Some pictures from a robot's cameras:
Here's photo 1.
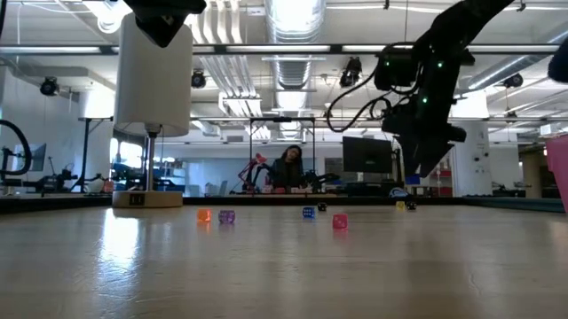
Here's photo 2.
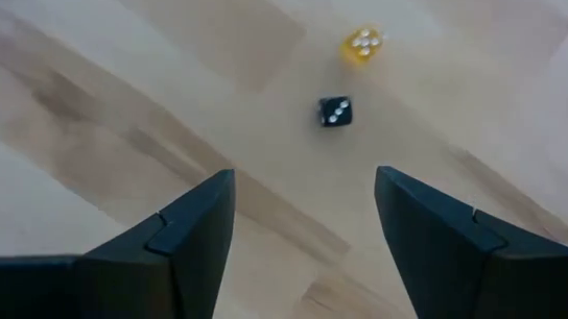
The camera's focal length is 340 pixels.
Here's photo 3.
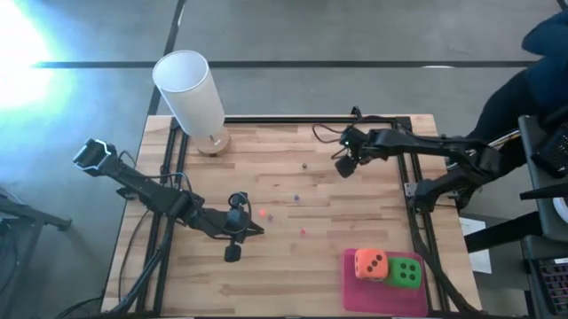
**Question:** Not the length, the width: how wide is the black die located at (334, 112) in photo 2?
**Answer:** 1.5 cm

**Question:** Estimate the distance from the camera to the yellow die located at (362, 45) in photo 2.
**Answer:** 16.3 cm

